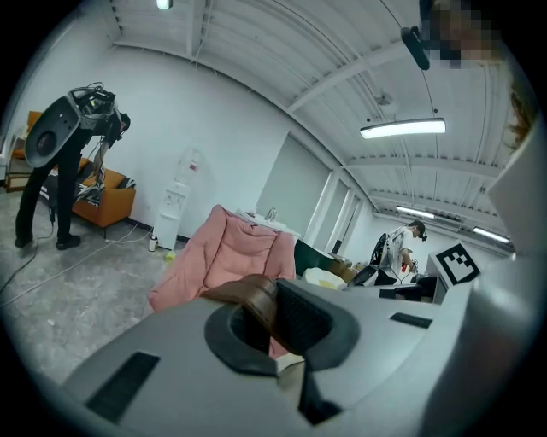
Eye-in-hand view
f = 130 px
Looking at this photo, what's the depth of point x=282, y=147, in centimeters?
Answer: Approximately 218.5cm.
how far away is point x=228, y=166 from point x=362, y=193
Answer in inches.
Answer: About 155.1in.
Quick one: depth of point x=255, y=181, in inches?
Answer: 80.3in or so.
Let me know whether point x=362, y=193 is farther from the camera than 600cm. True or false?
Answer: False
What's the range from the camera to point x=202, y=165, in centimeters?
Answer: Around 160.9cm.
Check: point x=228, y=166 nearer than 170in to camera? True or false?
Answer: True
